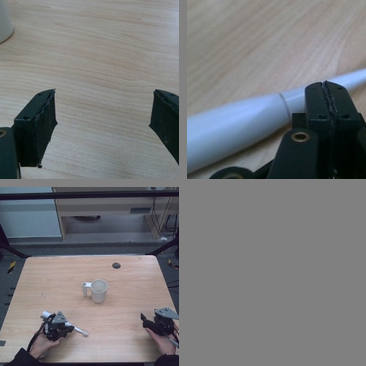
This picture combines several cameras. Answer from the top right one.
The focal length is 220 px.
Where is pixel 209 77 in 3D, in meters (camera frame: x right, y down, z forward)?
(-0.040, -0.007, 0.139)

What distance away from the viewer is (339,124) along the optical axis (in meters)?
0.075

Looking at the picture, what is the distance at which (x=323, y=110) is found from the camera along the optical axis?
81 mm

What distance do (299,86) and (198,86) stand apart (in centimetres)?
6.0

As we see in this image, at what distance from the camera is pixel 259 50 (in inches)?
5.80

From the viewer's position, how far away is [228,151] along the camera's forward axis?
114 mm

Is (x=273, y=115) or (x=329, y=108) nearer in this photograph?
(x=329, y=108)

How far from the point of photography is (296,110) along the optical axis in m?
0.102

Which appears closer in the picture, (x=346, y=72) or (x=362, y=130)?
(x=362, y=130)

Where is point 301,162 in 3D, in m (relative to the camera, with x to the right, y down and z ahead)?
(0.007, 0.020, 0.061)

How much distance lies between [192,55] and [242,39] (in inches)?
1.26

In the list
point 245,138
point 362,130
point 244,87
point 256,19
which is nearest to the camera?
point 362,130

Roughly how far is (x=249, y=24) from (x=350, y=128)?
4.29 inches

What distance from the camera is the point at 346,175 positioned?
3.07 inches

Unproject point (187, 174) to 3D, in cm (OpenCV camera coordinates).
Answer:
(-4.4, 4.3, 11.7)

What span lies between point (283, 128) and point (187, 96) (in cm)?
6.1

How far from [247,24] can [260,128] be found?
0.253 ft

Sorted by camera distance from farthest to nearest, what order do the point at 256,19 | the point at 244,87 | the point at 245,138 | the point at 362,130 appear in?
the point at 256,19 → the point at 244,87 → the point at 245,138 → the point at 362,130

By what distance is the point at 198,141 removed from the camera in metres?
0.107

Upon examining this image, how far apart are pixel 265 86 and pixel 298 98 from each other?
0.126 feet

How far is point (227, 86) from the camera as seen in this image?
13.7 cm

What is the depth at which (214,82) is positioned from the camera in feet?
0.453

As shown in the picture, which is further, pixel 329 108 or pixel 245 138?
pixel 245 138
